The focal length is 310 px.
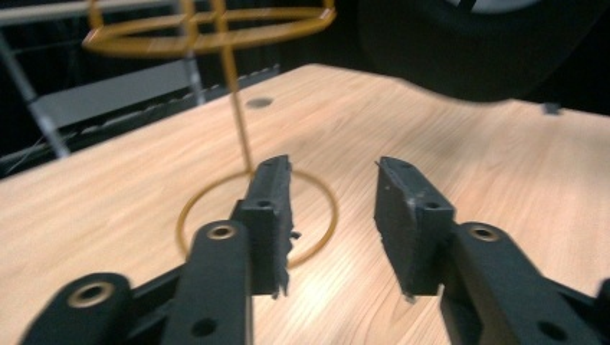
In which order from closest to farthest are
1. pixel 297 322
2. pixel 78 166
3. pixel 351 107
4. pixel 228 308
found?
pixel 228 308 < pixel 297 322 < pixel 78 166 < pixel 351 107

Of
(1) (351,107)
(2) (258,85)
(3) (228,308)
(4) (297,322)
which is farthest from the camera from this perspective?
(2) (258,85)

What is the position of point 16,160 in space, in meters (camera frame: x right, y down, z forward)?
(-1.510, -0.066, 1.621)

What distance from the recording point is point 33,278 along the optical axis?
26.7 centimetres

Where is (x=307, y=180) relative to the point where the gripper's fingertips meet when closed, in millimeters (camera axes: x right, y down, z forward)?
(-7, 1, 251)

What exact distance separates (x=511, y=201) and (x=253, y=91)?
49.0 cm

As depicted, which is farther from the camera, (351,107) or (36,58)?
(36,58)

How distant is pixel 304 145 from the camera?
1.424 feet

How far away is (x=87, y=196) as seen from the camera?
0.363m

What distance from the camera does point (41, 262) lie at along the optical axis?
0.282 m

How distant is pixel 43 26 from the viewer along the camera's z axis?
144.5 centimetres

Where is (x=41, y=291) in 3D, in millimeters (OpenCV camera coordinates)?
(-218, 98, 256)

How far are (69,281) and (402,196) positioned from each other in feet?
0.989

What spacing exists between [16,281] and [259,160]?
260 mm

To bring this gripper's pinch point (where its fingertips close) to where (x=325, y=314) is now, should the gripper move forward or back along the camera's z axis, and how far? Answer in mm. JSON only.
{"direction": "forward", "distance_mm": 112}

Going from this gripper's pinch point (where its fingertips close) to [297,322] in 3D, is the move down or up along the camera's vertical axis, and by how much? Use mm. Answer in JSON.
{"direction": "down", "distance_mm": 99}

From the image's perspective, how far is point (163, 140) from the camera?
475mm

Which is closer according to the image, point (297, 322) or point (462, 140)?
point (297, 322)

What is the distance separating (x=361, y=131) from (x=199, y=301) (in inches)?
16.91

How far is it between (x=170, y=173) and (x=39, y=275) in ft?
0.540

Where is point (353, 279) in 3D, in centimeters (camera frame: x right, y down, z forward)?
(3.8, 8.5, 24.8)

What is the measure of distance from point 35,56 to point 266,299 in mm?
1866

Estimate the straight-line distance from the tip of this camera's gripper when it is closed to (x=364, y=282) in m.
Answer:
0.158

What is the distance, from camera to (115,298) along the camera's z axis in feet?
0.179

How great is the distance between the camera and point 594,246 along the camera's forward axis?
0.859 feet

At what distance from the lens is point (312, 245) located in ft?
0.921

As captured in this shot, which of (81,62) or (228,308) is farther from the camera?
(81,62)
